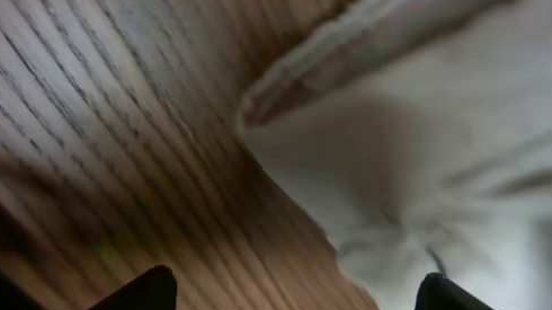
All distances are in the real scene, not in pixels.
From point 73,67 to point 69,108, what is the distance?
0.48 inches

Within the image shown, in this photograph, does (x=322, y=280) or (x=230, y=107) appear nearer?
(x=230, y=107)

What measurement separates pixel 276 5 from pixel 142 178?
0.064 meters

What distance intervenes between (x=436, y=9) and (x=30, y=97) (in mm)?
108

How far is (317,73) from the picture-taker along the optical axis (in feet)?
0.319

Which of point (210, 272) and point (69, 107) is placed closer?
point (69, 107)

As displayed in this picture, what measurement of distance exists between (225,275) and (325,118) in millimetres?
70

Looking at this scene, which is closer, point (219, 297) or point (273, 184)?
point (273, 184)

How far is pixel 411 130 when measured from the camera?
105 mm

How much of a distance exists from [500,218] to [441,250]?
0.023 meters

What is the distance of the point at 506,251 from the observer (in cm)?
12.6

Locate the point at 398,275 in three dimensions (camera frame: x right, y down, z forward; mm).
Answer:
(44, 43, 129)

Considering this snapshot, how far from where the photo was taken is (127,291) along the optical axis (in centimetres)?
7.8

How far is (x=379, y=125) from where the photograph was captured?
0.105 metres

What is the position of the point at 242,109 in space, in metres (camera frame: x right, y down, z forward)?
(-0.009, -0.012, 0.102)

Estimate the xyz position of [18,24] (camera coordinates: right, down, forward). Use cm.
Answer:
(-6.2, -3.2, 9.2)

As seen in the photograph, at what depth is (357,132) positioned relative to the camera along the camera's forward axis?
10.6 centimetres

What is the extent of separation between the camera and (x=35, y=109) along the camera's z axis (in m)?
0.103

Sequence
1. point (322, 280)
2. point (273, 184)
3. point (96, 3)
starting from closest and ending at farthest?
point (96, 3) < point (273, 184) < point (322, 280)

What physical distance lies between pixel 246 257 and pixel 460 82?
8.9 centimetres

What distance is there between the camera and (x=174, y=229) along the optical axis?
122 mm

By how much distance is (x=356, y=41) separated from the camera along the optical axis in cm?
9.3

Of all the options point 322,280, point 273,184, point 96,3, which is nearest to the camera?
point 96,3
